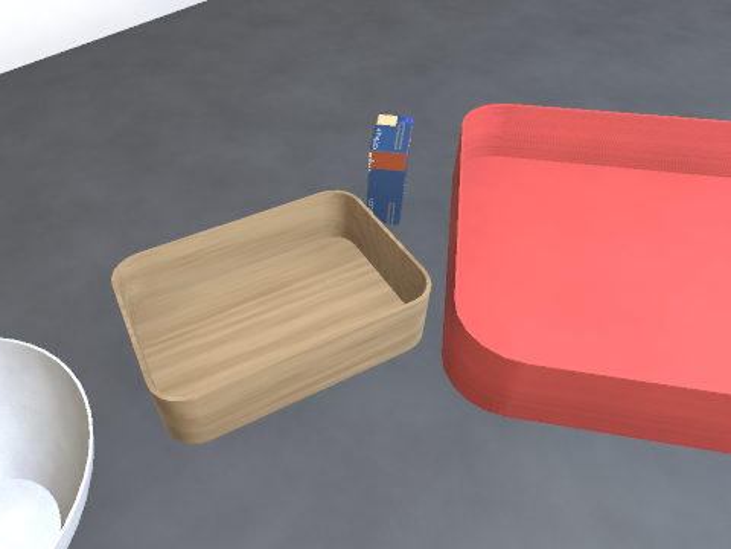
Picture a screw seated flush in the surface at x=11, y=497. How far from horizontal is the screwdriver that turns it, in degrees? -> 90°
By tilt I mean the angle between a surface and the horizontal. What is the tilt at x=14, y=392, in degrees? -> 64°
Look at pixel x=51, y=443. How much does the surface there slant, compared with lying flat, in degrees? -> 60°
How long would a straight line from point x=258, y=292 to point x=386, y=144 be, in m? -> 0.125 m
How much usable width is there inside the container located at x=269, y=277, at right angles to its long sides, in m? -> 0.103 m
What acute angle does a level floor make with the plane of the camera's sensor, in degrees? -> 44°
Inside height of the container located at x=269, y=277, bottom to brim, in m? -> 0.038 m
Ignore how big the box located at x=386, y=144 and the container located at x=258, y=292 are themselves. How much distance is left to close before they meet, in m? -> 0.023 m
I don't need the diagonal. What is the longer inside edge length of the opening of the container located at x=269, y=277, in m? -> 0.151 m
